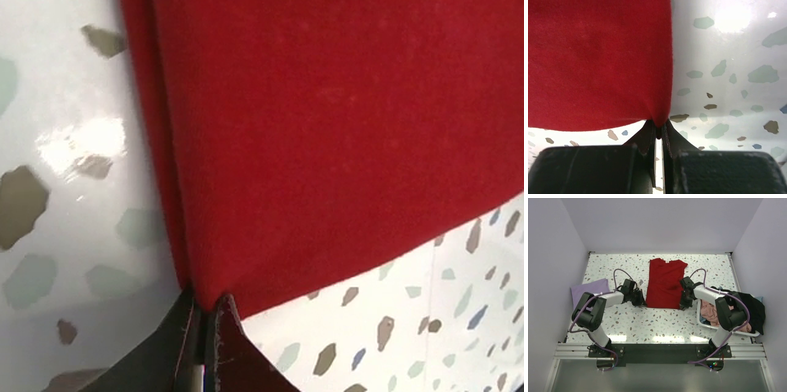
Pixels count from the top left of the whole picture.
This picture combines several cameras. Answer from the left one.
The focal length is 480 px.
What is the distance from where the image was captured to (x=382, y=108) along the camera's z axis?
16.8 cm

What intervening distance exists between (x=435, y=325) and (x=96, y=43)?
224 millimetres

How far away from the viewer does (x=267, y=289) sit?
0.159 metres

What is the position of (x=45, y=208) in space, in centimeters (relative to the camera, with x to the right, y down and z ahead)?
(-5.2, 0.3, 11.2)

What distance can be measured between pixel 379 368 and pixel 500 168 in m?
0.112

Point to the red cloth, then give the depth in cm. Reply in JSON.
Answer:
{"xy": [348, 96], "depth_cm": 15.7}

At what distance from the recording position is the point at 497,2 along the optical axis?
18.8cm

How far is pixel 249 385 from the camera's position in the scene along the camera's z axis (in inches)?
3.01

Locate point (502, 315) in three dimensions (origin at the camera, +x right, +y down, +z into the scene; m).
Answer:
(0.156, 0.078, 0.313)

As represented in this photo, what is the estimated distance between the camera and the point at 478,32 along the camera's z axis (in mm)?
187

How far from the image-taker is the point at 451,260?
0.804ft

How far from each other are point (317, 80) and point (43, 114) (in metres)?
0.080

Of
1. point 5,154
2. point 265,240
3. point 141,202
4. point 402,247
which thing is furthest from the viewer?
point 402,247

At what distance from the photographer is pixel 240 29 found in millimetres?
126

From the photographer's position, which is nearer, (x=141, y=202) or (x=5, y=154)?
(x=5, y=154)

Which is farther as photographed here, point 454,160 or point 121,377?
point 454,160

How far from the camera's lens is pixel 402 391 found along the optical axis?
0.259 metres
